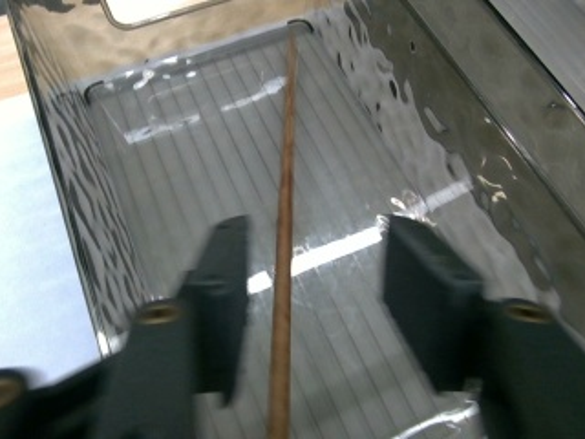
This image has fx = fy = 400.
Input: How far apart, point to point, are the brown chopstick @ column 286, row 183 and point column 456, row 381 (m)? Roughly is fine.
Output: About 0.15 m.
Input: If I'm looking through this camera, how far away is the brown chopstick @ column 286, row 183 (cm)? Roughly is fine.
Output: About 22 cm.
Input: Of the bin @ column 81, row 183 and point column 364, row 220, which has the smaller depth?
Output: The bin @ column 81, row 183.
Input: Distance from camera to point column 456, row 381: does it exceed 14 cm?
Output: No.
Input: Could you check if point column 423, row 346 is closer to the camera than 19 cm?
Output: Yes.
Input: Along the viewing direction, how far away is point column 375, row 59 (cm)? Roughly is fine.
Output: About 20 cm.
